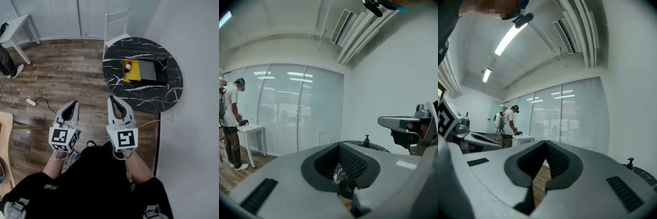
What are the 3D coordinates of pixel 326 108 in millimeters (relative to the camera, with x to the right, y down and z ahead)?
(-50, -27, 1634)

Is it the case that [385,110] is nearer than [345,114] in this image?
Yes

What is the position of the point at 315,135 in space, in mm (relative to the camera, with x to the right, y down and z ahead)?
(-328, 627, 1522)

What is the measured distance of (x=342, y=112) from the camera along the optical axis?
169.3cm

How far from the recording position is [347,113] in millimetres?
1710

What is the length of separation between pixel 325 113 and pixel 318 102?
32.6cm

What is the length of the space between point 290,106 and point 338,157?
164.7 cm

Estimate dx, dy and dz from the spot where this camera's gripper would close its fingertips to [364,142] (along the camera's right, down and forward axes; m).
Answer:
(0.379, 0.334, 0.522)

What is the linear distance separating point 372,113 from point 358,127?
47.2 cm

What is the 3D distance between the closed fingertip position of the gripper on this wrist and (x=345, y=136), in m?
1.745

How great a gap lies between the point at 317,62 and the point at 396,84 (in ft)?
6.388

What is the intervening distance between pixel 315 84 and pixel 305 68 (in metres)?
0.543

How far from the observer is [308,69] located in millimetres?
1610

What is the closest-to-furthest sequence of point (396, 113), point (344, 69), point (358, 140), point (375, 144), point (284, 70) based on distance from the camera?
point (396, 113), point (375, 144), point (358, 140), point (284, 70), point (344, 69)

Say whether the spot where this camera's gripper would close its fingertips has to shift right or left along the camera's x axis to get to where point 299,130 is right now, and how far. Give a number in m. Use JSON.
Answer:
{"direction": "left", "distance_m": 0.714}

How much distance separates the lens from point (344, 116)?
1.682 metres

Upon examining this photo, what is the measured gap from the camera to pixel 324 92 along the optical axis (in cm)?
165.5

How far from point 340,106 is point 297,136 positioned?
1314 mm

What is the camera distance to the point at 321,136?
1.118m

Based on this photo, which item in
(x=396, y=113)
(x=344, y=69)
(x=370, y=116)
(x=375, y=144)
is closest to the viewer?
(x=396, y=113)

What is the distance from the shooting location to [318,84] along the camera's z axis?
5.377 feet

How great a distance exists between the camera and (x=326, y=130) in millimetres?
1248

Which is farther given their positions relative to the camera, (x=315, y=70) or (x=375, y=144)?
(x=315, y=70)

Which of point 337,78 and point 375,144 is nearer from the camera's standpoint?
point 375,144

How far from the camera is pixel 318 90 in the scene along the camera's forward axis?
1.628m

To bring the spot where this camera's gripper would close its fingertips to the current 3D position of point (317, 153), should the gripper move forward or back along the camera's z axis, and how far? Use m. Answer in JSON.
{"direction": "back", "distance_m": 0.039}

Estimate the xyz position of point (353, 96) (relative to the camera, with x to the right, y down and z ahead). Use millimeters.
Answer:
(683, -347, 1636)
